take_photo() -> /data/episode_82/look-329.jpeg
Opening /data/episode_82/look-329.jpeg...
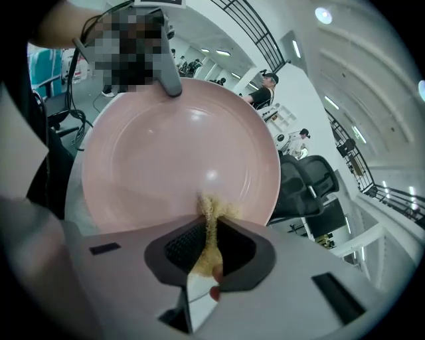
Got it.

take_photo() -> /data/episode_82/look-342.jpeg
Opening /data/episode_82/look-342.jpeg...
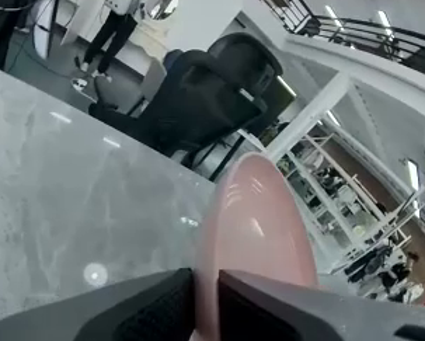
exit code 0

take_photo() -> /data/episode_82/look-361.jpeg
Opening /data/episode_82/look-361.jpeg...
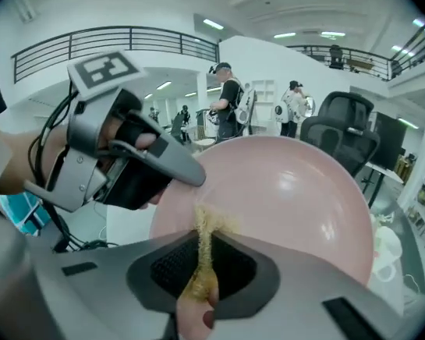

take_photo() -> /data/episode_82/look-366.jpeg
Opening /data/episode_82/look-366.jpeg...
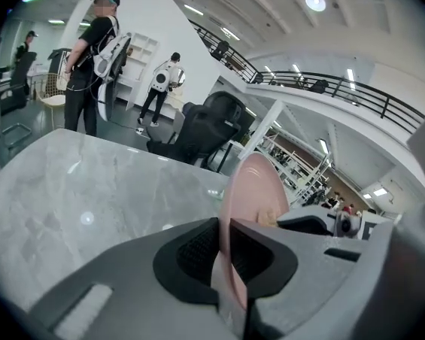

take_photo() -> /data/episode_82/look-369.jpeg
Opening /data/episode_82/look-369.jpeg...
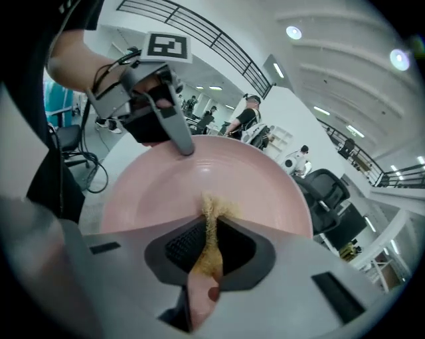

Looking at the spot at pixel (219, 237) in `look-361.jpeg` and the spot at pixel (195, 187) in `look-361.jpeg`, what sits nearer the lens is the spot at pixel (219, 237) in `look-361.jpeg`.
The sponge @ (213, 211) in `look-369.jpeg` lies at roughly 10.7 centimeters from the camera.
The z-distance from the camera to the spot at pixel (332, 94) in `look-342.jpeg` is 314.1 centimeters.
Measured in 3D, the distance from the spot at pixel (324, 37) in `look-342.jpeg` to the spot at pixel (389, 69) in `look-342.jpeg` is 224.8 centimeters.
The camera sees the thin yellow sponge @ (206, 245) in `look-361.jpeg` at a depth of 9.9 centimeters.
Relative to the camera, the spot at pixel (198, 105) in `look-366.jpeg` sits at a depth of 56.7 centimeters.
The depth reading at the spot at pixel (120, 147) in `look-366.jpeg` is 41.2 centimeters.
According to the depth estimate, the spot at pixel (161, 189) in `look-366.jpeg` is 38.2 centimeters from the camera.
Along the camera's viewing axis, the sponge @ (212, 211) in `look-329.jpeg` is 10.7 centimeters out.
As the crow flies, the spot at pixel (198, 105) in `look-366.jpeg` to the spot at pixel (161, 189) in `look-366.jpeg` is 47.0 centimeters.
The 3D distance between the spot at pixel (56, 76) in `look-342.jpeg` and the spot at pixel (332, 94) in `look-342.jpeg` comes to 384.4 centimeters.
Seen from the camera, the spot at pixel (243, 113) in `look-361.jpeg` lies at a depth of 128.0 centimeters.
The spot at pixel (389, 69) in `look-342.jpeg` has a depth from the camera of 232.0 centimeters.
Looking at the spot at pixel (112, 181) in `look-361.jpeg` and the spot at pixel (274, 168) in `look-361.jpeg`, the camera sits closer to the spot at pixel (112, 181) in `look-361.jpeg`.
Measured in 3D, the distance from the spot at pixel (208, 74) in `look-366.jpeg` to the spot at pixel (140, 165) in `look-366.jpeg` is 345.6 centimeters.
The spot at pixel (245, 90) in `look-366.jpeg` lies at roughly 423.4 centimeters from the camera.
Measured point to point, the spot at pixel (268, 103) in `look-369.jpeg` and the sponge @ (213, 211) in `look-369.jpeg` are 451.8 centimeters apart.
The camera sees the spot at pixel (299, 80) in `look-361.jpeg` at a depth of 210.0 centimeters.
